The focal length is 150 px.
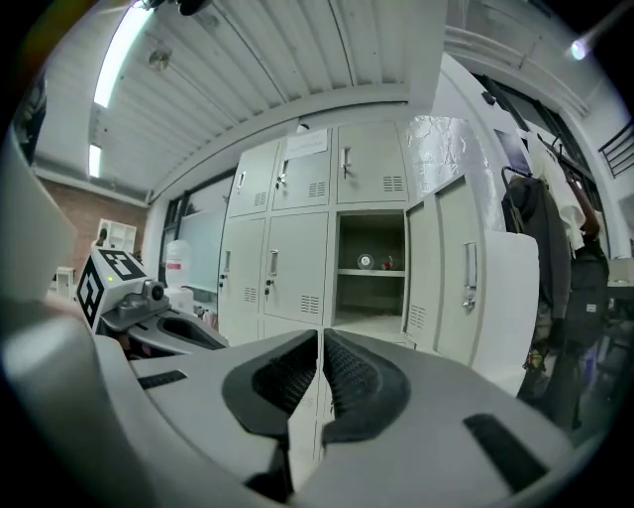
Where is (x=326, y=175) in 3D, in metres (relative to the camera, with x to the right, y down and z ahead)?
(0.030, -0.333, 0.575)

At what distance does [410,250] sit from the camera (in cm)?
45.0

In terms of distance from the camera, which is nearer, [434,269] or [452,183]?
[452,183]

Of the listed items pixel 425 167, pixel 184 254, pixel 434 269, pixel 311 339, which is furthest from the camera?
pixel 184 254

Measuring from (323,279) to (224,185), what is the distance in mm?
2428

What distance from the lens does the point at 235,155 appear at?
168.0 cm

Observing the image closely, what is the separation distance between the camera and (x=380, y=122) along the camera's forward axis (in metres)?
0.521

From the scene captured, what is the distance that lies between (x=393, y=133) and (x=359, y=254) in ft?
2.073

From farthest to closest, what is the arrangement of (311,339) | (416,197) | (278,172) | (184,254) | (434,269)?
(184,254), (278,172), (416,197), (434,269), (311,339)

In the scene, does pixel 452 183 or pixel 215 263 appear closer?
pixel 452 183

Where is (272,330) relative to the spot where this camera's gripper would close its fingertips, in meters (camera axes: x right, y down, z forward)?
(-0.187, 0.261, 0.471)

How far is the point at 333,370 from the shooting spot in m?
0.087

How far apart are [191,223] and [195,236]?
1.188 ft

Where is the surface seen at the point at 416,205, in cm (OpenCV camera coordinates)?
(30.4, -15.6, 40.9)

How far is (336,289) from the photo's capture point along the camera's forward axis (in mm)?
539

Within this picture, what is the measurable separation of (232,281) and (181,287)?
3.940 ft

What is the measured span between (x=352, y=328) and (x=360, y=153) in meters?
0.680

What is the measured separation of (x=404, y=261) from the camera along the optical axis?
668 mm

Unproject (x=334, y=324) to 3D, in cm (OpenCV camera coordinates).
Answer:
(5.5, 25.1, 51.7)

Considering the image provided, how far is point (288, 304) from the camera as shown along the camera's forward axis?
56.5 cm

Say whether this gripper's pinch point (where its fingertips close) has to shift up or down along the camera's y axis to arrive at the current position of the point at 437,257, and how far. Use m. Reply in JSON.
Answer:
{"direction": "up", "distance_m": 0.049}

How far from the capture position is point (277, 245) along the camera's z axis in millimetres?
608

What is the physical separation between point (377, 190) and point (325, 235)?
0.257m

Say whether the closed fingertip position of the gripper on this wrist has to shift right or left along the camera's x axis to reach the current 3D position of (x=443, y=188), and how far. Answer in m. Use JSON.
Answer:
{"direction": "right", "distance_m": 0.317}

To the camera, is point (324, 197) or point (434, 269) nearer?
point (434, 269)

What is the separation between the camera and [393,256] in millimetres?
787

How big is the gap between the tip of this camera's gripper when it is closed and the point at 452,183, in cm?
42.2
